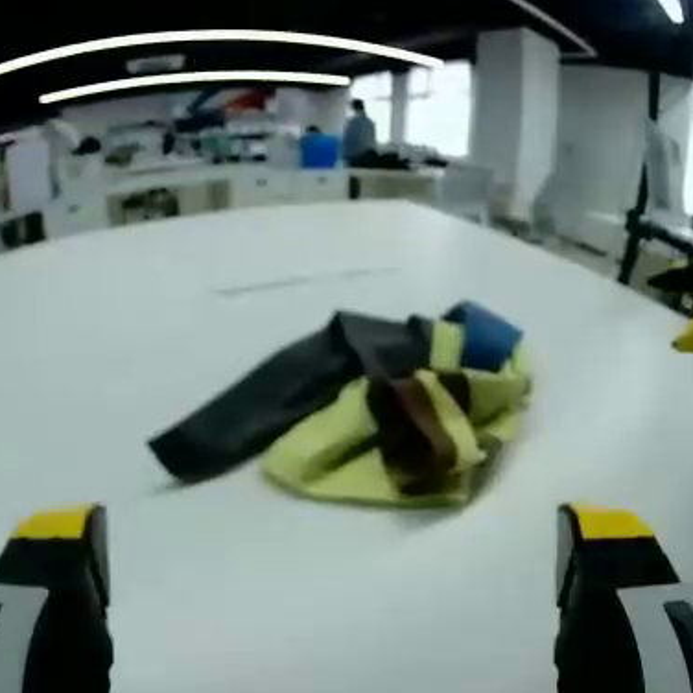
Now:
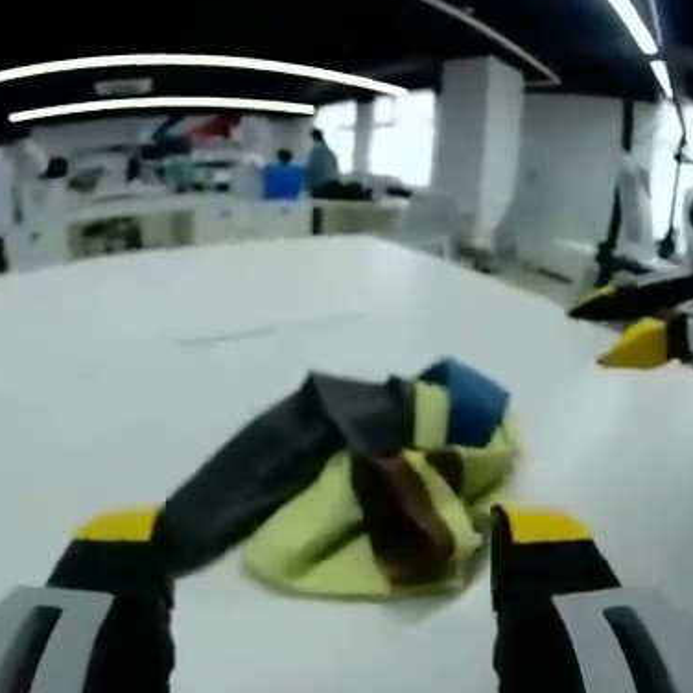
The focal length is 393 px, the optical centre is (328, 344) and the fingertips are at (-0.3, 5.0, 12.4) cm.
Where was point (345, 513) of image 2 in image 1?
[360, 427]
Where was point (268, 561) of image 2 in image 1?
[285, 468]
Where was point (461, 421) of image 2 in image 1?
[474, 351]
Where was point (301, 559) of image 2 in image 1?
[316, 467]
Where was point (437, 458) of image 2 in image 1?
[447, 378]
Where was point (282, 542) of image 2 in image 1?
[300, 452]
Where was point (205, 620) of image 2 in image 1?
[223, 520]
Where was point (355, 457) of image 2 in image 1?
[373, 380]
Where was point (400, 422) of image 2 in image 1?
[418, 353]
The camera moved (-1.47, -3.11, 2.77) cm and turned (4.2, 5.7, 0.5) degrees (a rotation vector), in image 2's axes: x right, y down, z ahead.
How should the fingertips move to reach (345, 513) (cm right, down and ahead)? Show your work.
Match in image 1: (360, 427)
Lens distortion: too large to triangulate
Estimated depth: about 22.9 cm
Right of the camera: about 1.1 cm
Down from the camera: about 10.5 cm
Offset = (right, down, depth) - fingertips = (1.1, 10.5, 22.9) - (-0.3, 5.0, 12.4) = (1.4, 5.5, 10.5) cm
Between the fingers? no
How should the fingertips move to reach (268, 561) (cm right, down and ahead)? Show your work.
Match in image 1: (285, 468)
Lens distortion: too large to triangulate
Estimated depth: about 20.4 cm
Right of the camera: about -3.5 cm
Down from the camera: about 12.8 cm
Offset = (right, down, depth) - fingertips = (-3.5, 12.8, 20.4) - (-0.3, 5.0, 12.4) = (-3.2, 7.8, 8.0) cm
Between the fingers? no
